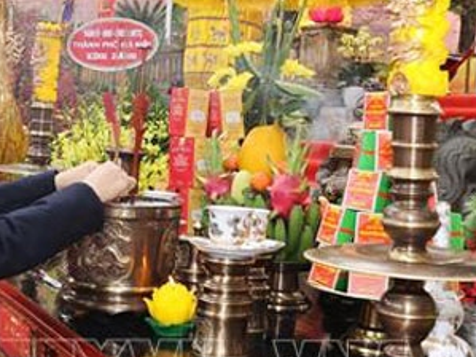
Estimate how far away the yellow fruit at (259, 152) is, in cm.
172.5
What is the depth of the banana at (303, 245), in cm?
159.3
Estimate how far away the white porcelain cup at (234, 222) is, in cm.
130.6
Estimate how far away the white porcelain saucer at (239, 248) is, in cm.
127.3
